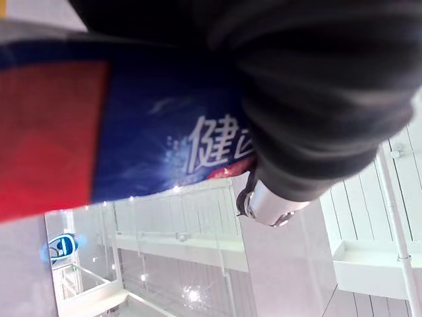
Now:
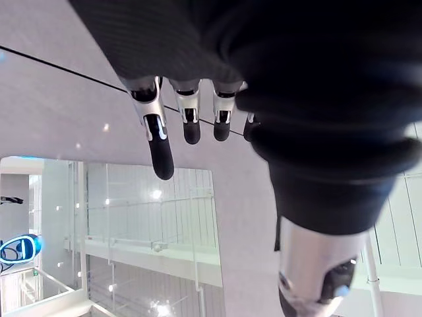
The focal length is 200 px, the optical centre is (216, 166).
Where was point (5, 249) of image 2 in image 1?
[49, 248]
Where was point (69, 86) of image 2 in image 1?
hidden
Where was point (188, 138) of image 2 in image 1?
moved
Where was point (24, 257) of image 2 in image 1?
[65, 254]
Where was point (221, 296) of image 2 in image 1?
[247, 280]
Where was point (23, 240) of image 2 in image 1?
[63, 238]
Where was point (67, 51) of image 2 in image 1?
hidden
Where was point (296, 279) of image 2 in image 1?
moved
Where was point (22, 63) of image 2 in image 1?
hidden
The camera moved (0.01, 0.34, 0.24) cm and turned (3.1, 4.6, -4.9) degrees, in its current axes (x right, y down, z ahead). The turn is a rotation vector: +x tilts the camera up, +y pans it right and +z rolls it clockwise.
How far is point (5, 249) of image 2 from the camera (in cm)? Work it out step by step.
In image 1: (49, 248)
Lens distortion: small
Corrected for the turn = (49, 248) rotated by (-3.1, -4.6, 4.9) degrees = (7, 251)
Parallax in x = 7 - 5 = 2 px, too small to triangulate
Depth ≈ 31.7 cm
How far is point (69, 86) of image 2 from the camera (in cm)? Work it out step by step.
In image 1: hidden, so can't triangulate
Depth ≈ 41.6 cm
